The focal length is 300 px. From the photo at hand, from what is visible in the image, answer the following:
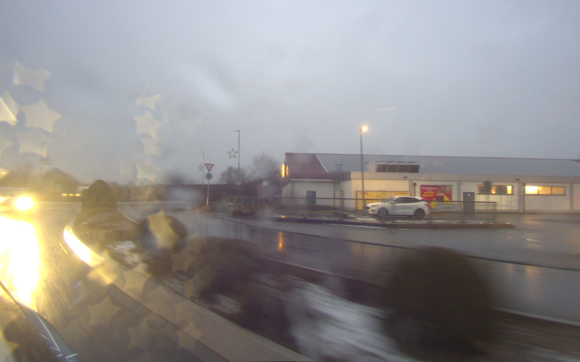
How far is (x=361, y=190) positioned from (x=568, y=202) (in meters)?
22.8

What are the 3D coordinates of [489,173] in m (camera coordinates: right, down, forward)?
(21.90, -0.71, 32.32)

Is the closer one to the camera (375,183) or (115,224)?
(115,224)

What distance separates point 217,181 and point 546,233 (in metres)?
21.8

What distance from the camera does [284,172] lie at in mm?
47910

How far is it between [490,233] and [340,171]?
22682mm

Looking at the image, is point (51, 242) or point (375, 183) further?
point (375, 183)

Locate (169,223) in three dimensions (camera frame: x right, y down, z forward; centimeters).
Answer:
(-254, 93, 662)

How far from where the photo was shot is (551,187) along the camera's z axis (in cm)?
3272

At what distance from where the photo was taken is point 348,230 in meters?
12.2

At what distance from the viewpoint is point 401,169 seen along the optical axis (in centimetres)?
3307

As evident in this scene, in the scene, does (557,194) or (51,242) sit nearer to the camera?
(51,242)

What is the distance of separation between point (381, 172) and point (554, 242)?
23871mm

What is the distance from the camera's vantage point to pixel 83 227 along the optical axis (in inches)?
429

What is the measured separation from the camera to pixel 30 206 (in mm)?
15587

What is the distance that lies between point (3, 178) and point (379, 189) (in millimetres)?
63555

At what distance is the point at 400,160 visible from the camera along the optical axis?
33.0 m

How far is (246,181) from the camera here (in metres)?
35.0

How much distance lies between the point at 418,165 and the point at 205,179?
74.1 ft

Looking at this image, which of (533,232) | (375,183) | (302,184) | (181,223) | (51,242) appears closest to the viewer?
(181,223)

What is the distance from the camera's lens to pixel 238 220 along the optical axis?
16.5 metres

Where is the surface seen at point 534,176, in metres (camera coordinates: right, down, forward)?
(26.80, -0.37, 32.46)

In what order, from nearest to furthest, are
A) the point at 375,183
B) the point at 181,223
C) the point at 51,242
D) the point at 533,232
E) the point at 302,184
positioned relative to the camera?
the point at 181,223 → the point at 51,242 → the point at 533,232 → the point at 375,183 → the point at 302,184
